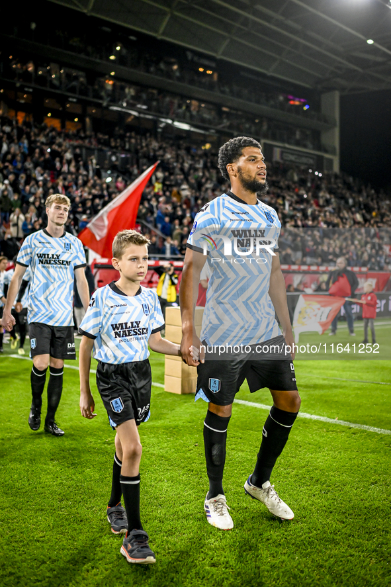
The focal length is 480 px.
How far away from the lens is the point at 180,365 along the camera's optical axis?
638 cm

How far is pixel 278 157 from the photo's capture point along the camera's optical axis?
36.1 meters

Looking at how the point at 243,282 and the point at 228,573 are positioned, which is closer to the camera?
the point at 228,573

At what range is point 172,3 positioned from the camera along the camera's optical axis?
2484cm

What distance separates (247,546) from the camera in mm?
2709

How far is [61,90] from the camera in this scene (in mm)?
25688

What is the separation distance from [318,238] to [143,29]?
17.4 m

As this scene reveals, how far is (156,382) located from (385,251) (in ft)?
34.9

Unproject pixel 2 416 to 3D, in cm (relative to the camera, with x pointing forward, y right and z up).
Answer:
(534, -213, -136)

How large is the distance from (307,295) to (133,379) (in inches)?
313

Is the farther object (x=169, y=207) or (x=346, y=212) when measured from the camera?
(x=346, y=212)

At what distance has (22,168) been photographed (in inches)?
699

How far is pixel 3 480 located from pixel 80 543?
46.5 inches

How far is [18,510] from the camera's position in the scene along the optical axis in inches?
124

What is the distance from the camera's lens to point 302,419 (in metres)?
5.23

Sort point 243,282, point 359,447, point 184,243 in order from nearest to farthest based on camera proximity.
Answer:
point 243,282, point 359,447, point 184,243

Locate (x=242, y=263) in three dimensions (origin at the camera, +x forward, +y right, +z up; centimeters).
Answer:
(293, 28, 18)

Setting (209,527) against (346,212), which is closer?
(209,527)

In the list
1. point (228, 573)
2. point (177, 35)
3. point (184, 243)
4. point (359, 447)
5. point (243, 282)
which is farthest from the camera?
point (177, 35)

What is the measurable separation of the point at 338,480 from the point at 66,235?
3304 millimetres

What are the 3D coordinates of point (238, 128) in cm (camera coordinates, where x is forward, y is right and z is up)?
(3378, 300, 1148)

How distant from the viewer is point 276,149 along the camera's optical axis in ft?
117

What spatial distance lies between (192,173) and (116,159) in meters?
4.69
